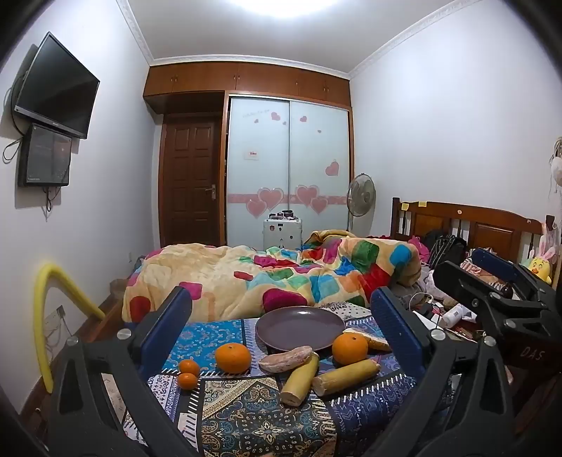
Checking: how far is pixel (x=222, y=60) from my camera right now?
188 cm
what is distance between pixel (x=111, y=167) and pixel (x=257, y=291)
172 cm
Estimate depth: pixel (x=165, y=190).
257 cm
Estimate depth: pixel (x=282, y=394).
24 cm
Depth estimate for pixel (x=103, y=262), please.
127 cm
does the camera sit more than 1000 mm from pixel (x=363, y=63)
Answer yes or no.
yes
